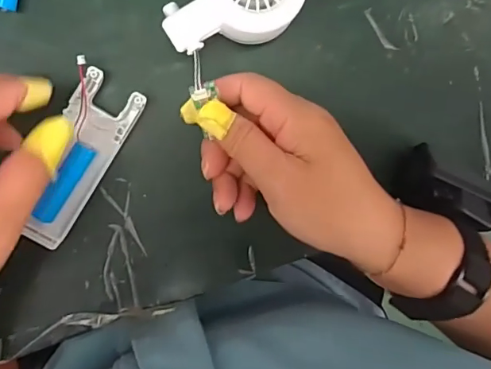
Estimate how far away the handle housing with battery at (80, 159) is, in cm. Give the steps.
Endpoints: (133, 92), (47, 249)
Real size ≈ 10.9 cm
Size in the image = √((133 - 47)² + (249 - 92)²) = 179 px
Focal length ≈ 460 px
Depth = focal length · real size / size in the image = 460 · 10.9 / 179 = 28.0 cm
